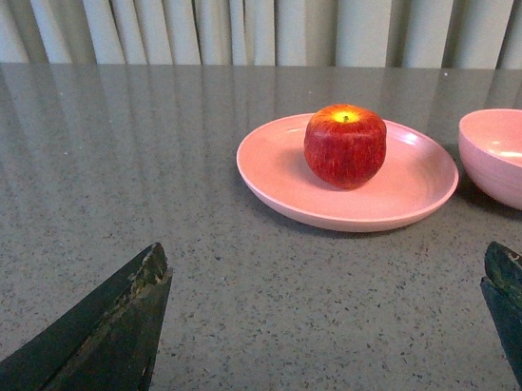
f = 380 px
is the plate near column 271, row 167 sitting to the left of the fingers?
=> Yes.
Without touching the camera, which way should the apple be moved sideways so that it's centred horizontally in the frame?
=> left
